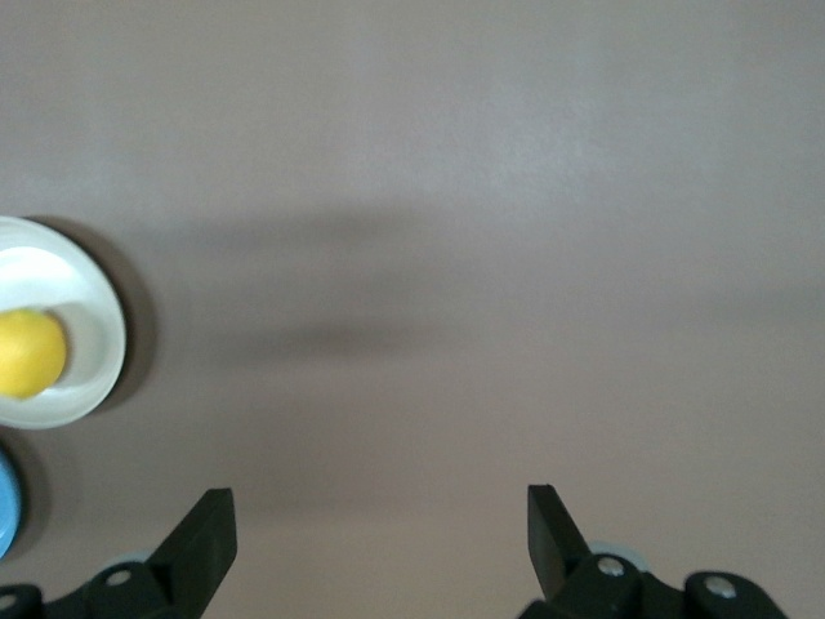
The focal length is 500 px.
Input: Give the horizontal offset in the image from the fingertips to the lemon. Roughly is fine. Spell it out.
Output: Left by thirty-one centimetres.
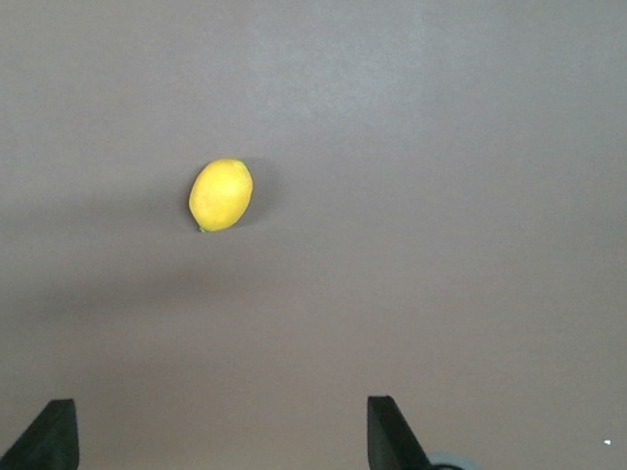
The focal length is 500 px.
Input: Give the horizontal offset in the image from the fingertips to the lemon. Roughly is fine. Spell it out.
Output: Left by two centimetres.
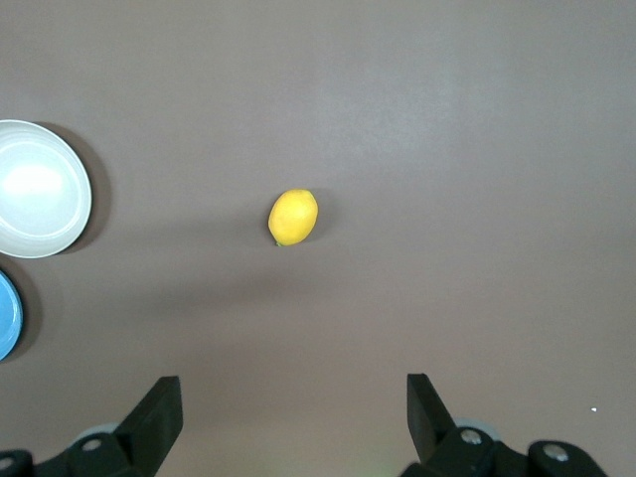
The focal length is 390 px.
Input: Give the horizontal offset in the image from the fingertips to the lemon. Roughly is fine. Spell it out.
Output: Left by two centimetres.
